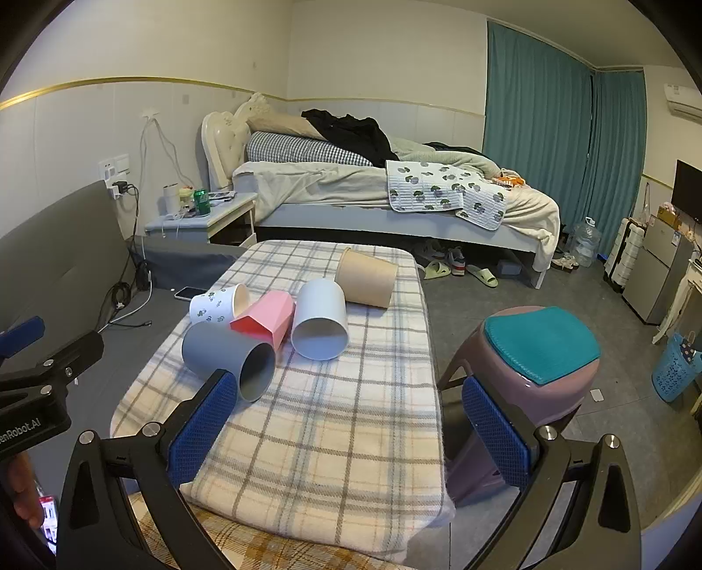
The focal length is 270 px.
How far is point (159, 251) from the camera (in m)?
0.756
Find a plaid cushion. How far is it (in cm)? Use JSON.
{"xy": [271, 147], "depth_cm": 143.3}
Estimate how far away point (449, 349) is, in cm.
106.0
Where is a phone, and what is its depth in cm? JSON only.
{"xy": [186, 293], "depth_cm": 77.6}
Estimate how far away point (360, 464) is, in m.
0.222
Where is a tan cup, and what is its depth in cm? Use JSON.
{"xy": [367, 279], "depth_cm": 39.9}
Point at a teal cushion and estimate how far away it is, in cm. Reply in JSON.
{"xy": [547, 343], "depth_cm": 42.5}
